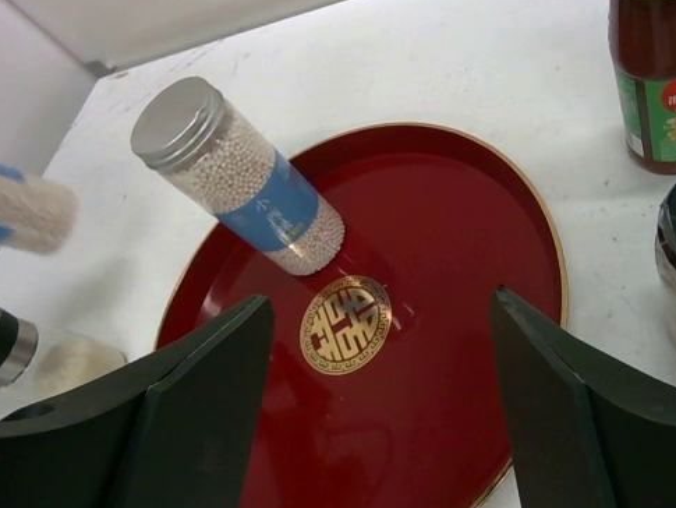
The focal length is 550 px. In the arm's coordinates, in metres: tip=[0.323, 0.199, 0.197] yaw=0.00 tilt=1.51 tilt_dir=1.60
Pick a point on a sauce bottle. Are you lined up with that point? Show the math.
Sauce bottle: at (669, 20)
Going straight down, the gripper lands at: (543, 452)
Error right in the picture ≈ 0.109 m
Error up in the picture ≈ 0.138 m
Picture right, in the arm's axes = (cos(yaw), sin(yaw)) = (cos(0.00), sin(0.00)) = (1.000, 0.000)
Picture up, in the arm's axes = (-sin(yaw), cos(yaw)) = (0.000, 1.000)
Move = error right × picture right + error up × picture up = 0.109 × (1.000, 0.000) + 0.138 × (0.000, 1.000) = (0.109, 0.138) m
Target = tip + move = (0.323, 0.199) + (0.109, 0.138) = (0.432, 0.337) m
Length of the move = √(0.109² + 0.138²) = 0.176 m
Lined up (within 0.02 m)? 0.176 ≥ 0.02, so no
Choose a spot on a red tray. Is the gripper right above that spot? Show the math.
Red tray: at (375, 455)
Going straight down, the gripper lands at: (543, 452)
Error right in the picture ≈ -0.094 m
Error up in the picture ≈ 0.010 m
Picture right, in the arm's axes = (cos(yaw), sin(yaw)) = (cos(0.00), sin(0.00)) = (1.000, 0.000)
Picture up, in the arm's axes = (-sin(yaw), cos(yaw)) = (0.000, 1.000)
Move = error right × picture right + error up × picture up = -0.094 × (1.000, 0.000) + 0.010 × (0.000, 1.000) = (-0.094, 0.010) m
Target = tip + move = (0.323, 0.199) + (-0.094, 0.010) = (0.229, 0.209) m
Length of the move = √((-0.094)² + 0.010²) = 0.095 m
Lined up (within 0.02 m)? 0.095 ≥ 0.02, so no
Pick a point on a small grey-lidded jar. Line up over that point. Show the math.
Small grey-lidded jar: at (190, 134)
Going straight down, the gripper lands at: (543, 452)
Error right in the picture ≈ -0.125 m
Error up in the picture ≈ 0.142 m
Picture right, in the arm's axes = (cos(yaw), sin(yaw)) = (cos(0.00), sin(0.00)) = (1.000, 0.000)
Picture up, in the arm's axes = (-sin(yaw), cos(yaw)) = (0.000, 1.000)
Move = error right × picture right + error up × picture up = -0.125 × (1.000, 0.000) + 0.142 × (0.000, 1.000) = (-0.125, 0.142) m
Target = tip + move = (0.323, 0.199) + (-0.125, 0.142) = (0.198, 0.341) m
Length of the move = √((-0.125)² + 0.142²) = 0.189 m
Lined up already (within 0.02 m)? 0.189 ≥ 0.02, so no
